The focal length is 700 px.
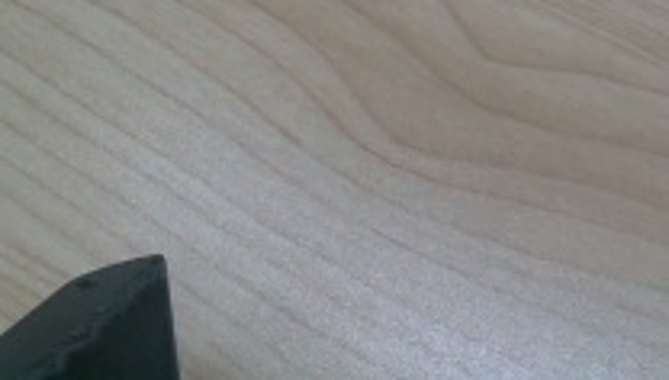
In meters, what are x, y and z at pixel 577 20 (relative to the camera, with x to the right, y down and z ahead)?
(0.047, -0.032, 0.132)

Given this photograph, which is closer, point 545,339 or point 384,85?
point 545,339

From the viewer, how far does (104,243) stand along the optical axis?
0.384 feet

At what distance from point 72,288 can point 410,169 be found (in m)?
0.057

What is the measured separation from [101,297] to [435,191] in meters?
0.057

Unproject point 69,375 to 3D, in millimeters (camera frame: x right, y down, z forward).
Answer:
(-24, 17, 67)

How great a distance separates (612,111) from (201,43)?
0.077m

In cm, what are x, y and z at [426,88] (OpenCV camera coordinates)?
(1.7, -1.8, 12.7)

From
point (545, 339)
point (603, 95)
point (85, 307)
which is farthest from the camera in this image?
point (603, 95)

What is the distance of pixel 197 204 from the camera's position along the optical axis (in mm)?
119

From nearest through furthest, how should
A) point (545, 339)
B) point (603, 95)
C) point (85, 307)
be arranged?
1. point (85, 307)
2. point (545, 339)
3. point (603, 95)

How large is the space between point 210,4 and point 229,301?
6.4 centimetres

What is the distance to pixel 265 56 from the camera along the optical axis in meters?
0.135

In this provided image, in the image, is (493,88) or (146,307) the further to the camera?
(493,88)

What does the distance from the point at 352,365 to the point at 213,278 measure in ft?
0.086

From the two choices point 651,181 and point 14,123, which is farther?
point 14,123

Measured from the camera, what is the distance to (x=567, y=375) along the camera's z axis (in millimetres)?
96

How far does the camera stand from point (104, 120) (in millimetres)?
131

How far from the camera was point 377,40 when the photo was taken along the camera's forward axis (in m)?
0.134

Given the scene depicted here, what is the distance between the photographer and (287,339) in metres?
0.104

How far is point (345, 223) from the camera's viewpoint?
0.114m

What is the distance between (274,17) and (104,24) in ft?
0.108

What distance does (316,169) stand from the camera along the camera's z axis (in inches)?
4.73
